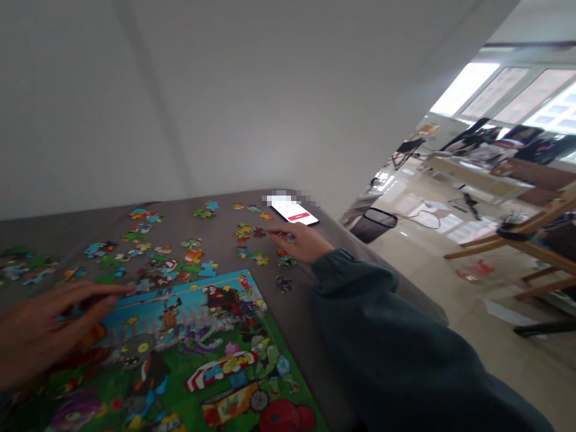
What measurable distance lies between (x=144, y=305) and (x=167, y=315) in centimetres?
3.7

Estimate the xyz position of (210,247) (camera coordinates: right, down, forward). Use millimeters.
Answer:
(-146, 80, 344)

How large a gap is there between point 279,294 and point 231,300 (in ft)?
0.250

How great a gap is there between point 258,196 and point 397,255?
1693 mm

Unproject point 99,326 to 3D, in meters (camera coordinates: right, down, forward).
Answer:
(-0.227, 0.177, 0.205)

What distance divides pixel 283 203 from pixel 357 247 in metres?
0.226

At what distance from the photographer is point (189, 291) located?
0.269 m

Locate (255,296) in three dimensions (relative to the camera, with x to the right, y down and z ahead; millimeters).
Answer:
(-52, 165, 291)

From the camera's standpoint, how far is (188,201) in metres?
0.435

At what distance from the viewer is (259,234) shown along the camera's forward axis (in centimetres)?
40.0

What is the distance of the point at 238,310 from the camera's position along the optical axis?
0.266 metres

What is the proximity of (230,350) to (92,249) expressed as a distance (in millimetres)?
289

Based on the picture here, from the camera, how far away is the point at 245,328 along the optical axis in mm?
250

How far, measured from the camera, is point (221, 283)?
0.964 feet

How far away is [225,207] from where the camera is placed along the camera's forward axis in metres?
0.449

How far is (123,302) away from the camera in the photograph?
23.1cm

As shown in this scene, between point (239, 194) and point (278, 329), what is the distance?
0.408 metres

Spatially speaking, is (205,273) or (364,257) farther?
(364,257)

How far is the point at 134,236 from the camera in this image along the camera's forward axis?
0.317 metres
